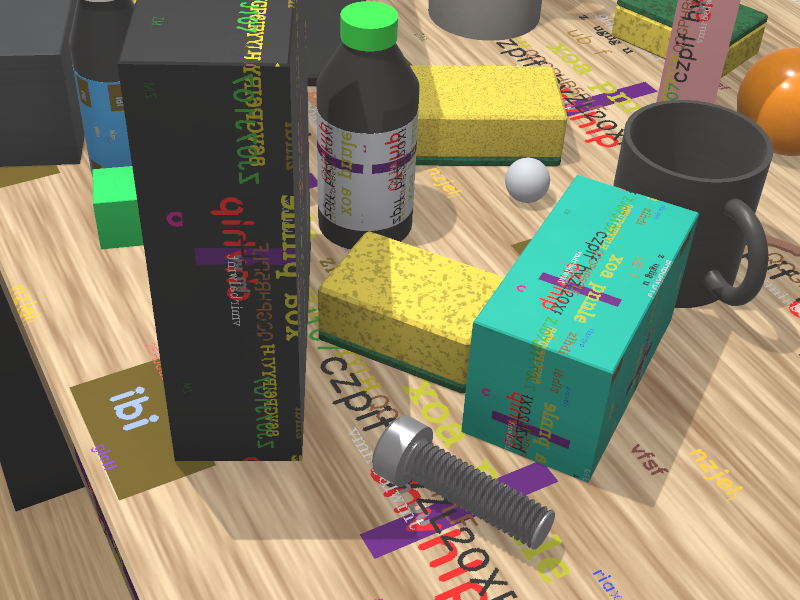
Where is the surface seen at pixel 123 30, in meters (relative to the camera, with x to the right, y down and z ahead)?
(-0.150, -0.146, 0.623)

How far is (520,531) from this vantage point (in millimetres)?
500

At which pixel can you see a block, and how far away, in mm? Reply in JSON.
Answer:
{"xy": [116, 208], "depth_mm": 642}

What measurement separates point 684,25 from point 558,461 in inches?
11.53

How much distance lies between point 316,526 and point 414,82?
0.246 meters

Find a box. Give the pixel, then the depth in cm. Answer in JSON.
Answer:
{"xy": [224, 216], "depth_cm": 44.7}

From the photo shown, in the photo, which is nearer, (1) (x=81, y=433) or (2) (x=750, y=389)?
(1) (x=81, y=433)

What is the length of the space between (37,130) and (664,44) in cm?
44.5

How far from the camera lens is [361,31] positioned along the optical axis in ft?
1.927

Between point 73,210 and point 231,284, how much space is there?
0.831 feet

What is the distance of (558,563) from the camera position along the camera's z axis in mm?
508

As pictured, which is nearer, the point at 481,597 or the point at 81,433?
the point at 481,597

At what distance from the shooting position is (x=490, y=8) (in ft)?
2.757

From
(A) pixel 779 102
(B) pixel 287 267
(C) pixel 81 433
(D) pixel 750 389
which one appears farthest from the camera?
(A) pixel 779 102

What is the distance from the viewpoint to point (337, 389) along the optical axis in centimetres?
58.3

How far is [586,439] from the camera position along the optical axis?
1.722ft

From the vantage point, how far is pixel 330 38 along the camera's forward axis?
83.1 cm

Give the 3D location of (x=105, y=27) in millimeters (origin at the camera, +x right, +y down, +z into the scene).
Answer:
(-159, -147, 618)

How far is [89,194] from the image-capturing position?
69.8cm
